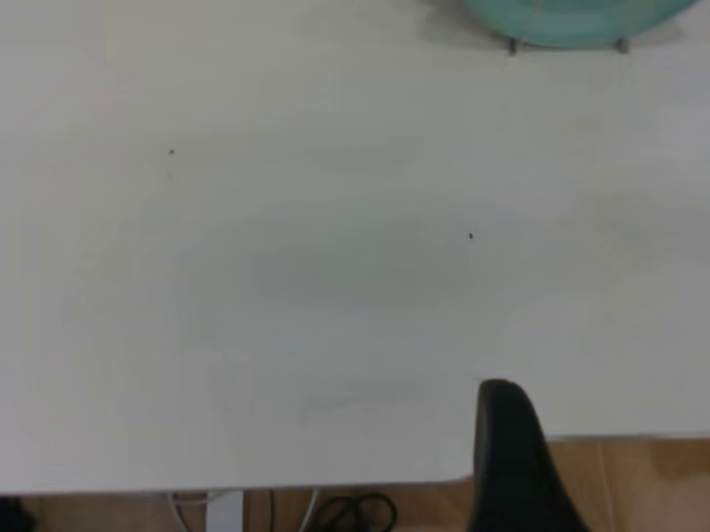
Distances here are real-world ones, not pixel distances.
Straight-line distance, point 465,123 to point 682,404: 234 mm.
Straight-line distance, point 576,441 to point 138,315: 281 mm.
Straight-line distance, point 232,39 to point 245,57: 19 mm.
